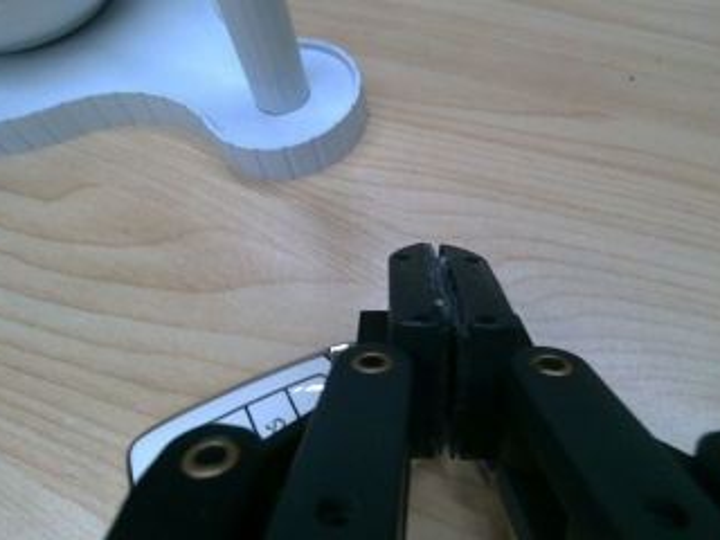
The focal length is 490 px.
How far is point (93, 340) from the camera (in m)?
0.15
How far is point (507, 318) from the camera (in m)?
0.08
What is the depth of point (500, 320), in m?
0.08
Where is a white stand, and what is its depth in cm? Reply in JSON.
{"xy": [289, 136], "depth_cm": 16.4}
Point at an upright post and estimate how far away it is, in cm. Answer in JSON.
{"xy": [266, 55], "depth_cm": 15.5}
